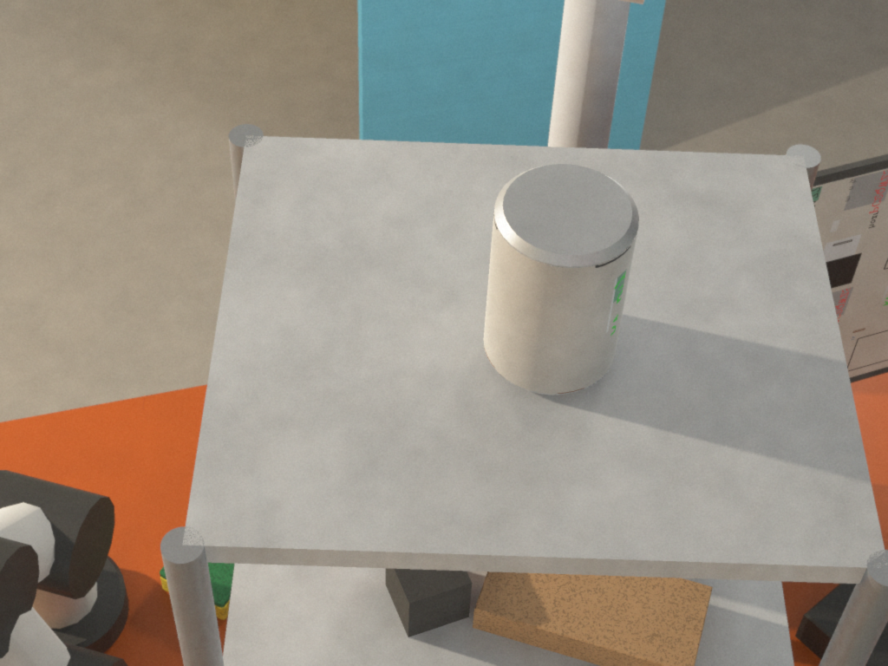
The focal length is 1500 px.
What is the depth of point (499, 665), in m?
0.930
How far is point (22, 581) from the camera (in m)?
1.155
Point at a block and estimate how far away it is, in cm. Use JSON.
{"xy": [428, 597], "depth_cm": 91.3}
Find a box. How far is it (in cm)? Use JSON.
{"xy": [597, 616], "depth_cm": 92.8}
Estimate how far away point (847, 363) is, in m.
1.447
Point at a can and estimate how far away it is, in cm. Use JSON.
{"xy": [558, 277], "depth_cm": 74.7}
